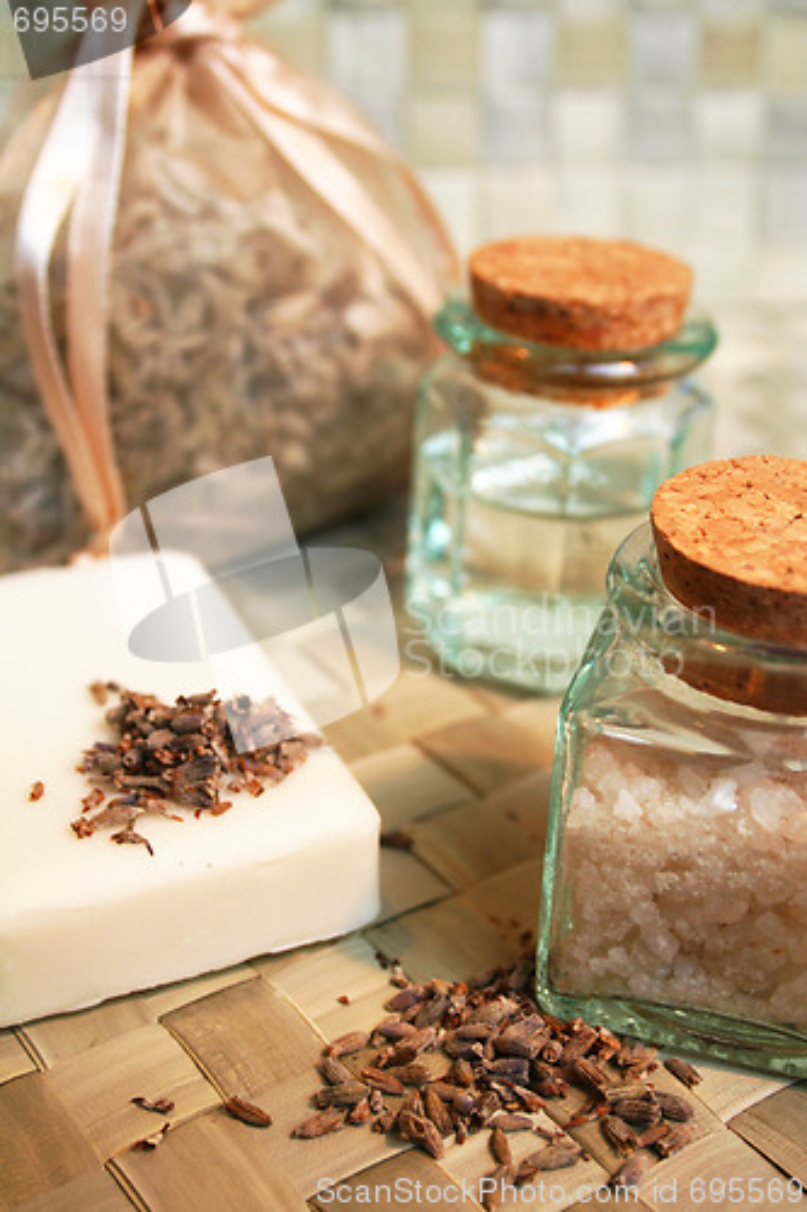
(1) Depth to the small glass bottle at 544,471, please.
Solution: I'd say 37 centimetres.
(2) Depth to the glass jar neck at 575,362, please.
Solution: I'd say 35 centimetres.
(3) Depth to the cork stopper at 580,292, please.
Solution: I'd say 35 centimetres.
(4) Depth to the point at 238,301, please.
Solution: I'd say 37 centimetres.
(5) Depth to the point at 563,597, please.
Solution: I'd say 37 centimetres.
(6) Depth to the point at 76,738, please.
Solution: I'd say 32 centimetres.
